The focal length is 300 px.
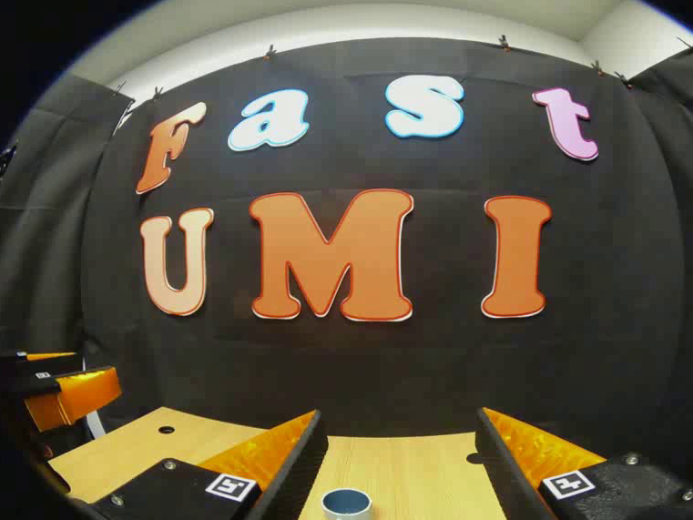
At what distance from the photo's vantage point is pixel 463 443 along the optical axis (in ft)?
1.764

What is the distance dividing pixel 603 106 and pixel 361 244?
3.158 ft

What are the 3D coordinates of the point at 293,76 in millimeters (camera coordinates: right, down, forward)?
(-191, -639, 721)

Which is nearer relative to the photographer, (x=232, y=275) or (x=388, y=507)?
(x=388, y=507)

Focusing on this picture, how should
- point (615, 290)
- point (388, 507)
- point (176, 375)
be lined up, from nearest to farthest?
point (388, 507), point (615, 290), point (176, 375)

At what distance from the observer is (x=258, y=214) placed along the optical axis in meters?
0.684

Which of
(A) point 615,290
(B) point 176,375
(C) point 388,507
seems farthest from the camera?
(B) point 176,375

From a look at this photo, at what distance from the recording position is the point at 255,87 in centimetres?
74.0

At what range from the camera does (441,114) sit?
637 mm

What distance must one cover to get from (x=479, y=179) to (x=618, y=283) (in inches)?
19.75

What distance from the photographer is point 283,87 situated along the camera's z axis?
722 mm

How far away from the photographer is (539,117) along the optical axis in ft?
1.923

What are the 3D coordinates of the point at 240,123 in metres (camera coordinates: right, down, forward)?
(-0.321, -0.450, 0.723)

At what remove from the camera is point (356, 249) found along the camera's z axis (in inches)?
25.23

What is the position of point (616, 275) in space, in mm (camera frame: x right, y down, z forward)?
(702, 23, 526)

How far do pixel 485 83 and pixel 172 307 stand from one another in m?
1.142

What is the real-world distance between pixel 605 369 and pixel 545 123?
80.4 centimetres

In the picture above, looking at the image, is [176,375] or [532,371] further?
[176,375]

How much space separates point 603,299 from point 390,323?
1.875ft

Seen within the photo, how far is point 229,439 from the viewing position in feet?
1.932

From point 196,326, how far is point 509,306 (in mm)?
811

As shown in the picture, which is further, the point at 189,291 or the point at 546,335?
the point at 189,291

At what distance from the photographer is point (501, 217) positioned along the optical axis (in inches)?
23.07
